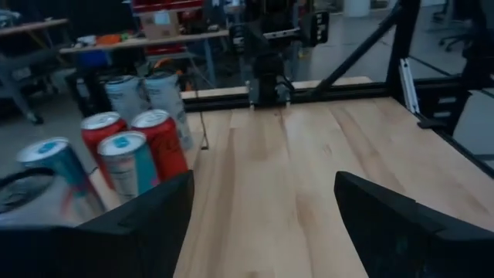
lateral correction for the cans at [158, 139]	Left
the cans at [158, 139] distance along gripper axis	237mm
